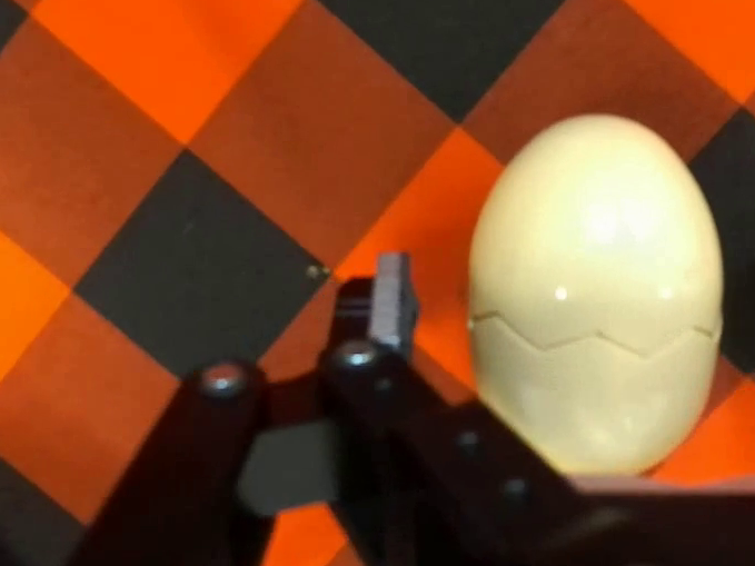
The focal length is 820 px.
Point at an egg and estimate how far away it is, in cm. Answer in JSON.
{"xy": [598, 248], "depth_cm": 12.6}
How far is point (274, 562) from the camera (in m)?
0.18
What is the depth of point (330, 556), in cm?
18.2
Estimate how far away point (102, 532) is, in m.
0.09
